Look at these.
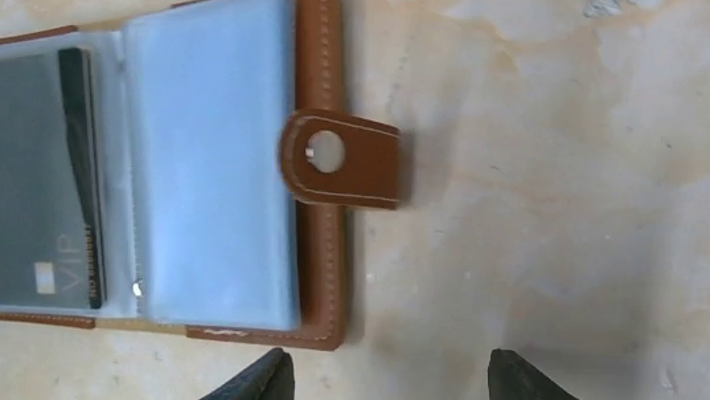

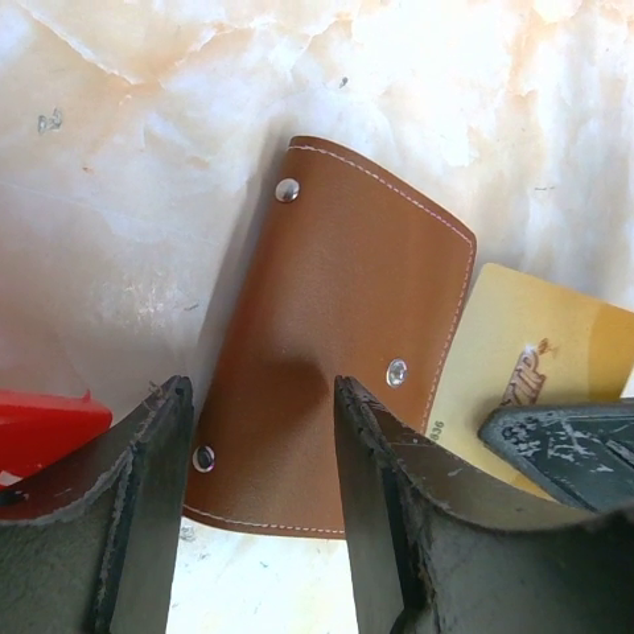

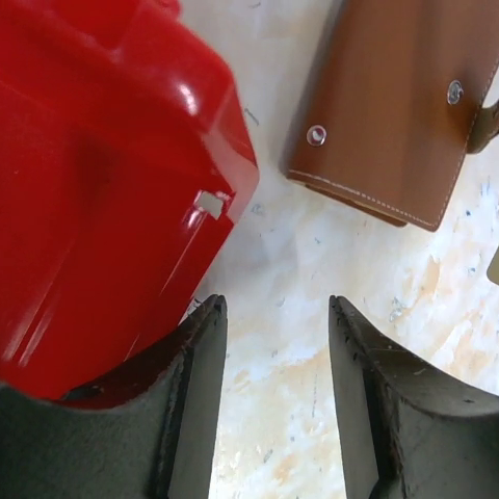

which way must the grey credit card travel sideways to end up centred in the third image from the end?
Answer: right
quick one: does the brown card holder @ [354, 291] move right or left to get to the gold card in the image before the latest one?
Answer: right
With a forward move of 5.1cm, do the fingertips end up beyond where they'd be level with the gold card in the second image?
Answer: yes
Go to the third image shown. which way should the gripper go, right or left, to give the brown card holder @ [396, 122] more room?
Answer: left
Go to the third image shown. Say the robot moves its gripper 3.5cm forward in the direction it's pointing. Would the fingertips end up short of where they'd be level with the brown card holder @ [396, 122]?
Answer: yes
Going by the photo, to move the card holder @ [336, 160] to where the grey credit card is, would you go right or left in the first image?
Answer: left
